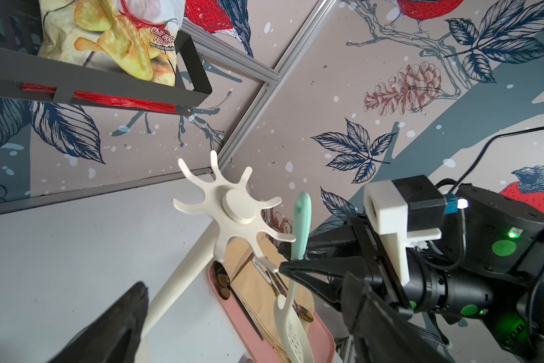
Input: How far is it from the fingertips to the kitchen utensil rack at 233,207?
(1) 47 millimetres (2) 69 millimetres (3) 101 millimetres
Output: (2)
